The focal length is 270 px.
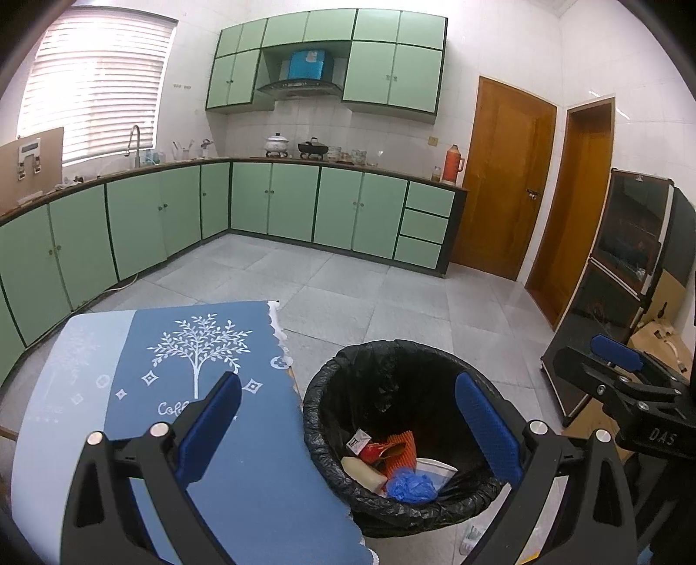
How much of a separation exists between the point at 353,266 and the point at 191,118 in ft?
7.374

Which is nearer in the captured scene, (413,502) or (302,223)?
(413,502)

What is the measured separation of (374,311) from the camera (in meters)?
1.569

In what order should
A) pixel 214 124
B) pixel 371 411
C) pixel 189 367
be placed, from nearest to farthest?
pixel 189 367
pixel 371 411
pixel 214 124

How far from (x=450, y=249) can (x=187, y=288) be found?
195.6cm

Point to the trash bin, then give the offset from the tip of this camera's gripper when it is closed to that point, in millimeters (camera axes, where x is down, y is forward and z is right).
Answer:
(331, 391), offset (115, 263, -26)

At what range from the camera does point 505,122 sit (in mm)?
1800

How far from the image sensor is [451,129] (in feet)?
6.567

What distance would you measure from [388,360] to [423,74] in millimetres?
2200

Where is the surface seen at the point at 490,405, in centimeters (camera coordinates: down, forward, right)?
(4.1, 8.4, 5.4)

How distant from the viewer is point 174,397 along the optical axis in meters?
0.325

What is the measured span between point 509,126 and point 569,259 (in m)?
1.365

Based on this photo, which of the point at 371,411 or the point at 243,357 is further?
the point at 371,411

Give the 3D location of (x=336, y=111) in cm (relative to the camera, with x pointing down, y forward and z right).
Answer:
(-180.9, 216.7, -11.1)

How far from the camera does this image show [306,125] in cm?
228.8

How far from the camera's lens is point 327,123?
2.243m

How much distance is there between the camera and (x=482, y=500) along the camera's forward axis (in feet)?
0.774

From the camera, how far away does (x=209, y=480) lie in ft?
0.759

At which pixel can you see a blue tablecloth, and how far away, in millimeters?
[244, 478], 246 millimeters
